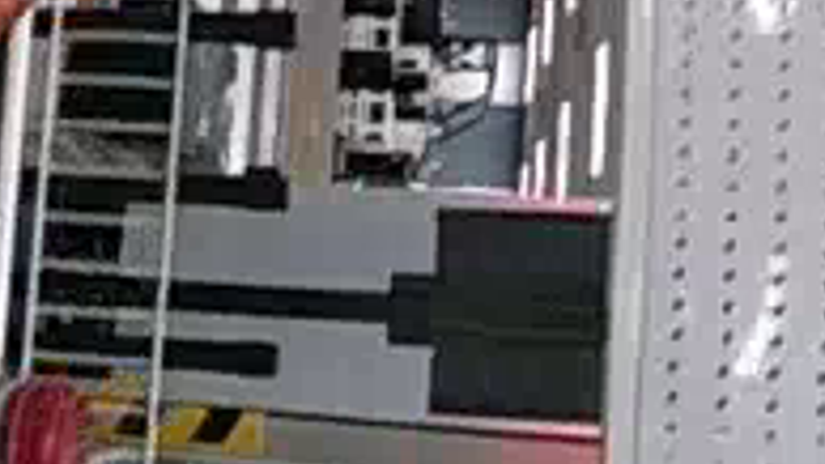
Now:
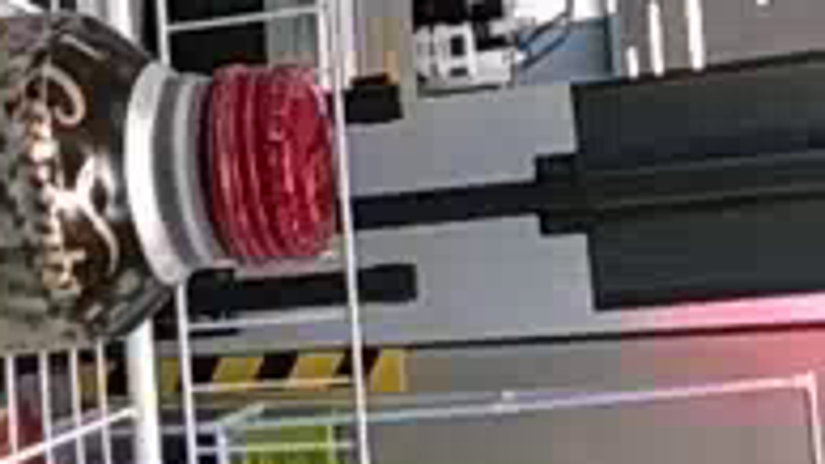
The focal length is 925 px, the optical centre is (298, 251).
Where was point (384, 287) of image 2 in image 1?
[245, 362]
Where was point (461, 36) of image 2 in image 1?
[382, 103]
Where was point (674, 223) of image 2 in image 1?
[504, 349]
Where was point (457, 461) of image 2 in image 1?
out of view
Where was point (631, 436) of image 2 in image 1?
out of view
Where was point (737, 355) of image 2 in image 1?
[563, 462]
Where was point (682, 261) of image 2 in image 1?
[507, 383]
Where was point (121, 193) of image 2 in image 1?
out of view
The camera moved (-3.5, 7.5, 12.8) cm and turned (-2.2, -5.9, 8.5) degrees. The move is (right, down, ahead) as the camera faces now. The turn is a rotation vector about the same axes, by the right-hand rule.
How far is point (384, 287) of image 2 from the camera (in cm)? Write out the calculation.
In image 1: (245, 362)
Lens distortion: small
With the camera's turn undone = (245, 362) rotated by (2.2, 5.9, -8.5) degrees = (354, 326)
Disparity in y = 326 - 287 = 39 px
Pixels from centre = 326 - 251 = 75 px
Depth = (focal length × move down - pixels from centre × move ahead) / disparity = (925 × 7.5 - 75 × 12.8) / 39 = (6937.5 - 960) / 39 = 5977.5 / 39 = 153.3 cm
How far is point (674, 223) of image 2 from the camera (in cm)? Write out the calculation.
In image 1: (504, 349)
Lens distortion: small
With the camera's turn undone = (504, 349) rotated by (2.2, 5.9, -8.5) degrees = (616, 276)
Disparity in x = 616 - 674 = -58 px
Pixels from centre = 616 - 298 = 318 px
Depth = (focal length × move right - pixels from centre × move ahead) / disparity = (925 × (-3.5) - 318 × 12.8) / (-58) = (-3237.5 - 4070.4) / (-58) = -7307.9 / (-58) = 126.0 cm
